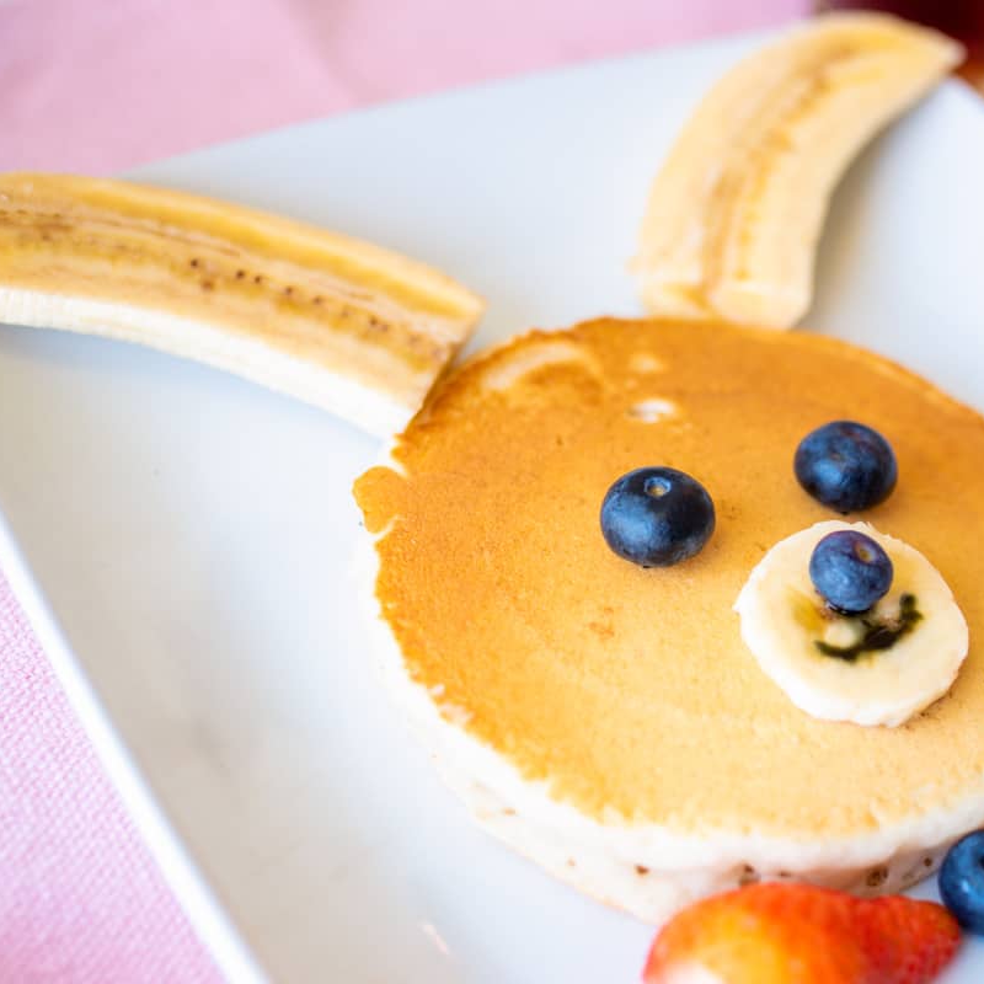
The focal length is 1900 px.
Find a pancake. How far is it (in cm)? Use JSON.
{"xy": [662, 651], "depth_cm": 25.8}
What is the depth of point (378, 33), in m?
0.38
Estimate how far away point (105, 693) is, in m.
0.24
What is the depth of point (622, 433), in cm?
28.7
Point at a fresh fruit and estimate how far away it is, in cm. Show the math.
Pixel: (774, 164)
Opposite edges: (658, 311), (889, 16)
Apparent size = sqrt((889 - 658)^2 + (311 - 16)^2) = 375 px
Real size ≈ 6.6 cm
Distance from the camera = focal length * real size / apparent size = 1900 * 6.6 / 375 = 33.4 cm
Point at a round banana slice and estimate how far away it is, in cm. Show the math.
Pixel: (853, 645)
Opposite edges: (737, 600), (961, 663)
Apparent size = sqrt((961 - 737)^2 + (663 - 600)^2) = 233 px
Real size ≈ 3.1 cm
Distance from the camera = focal length * real size / apparent size = 1900 * 3.1 / 233 = 25.3 cm
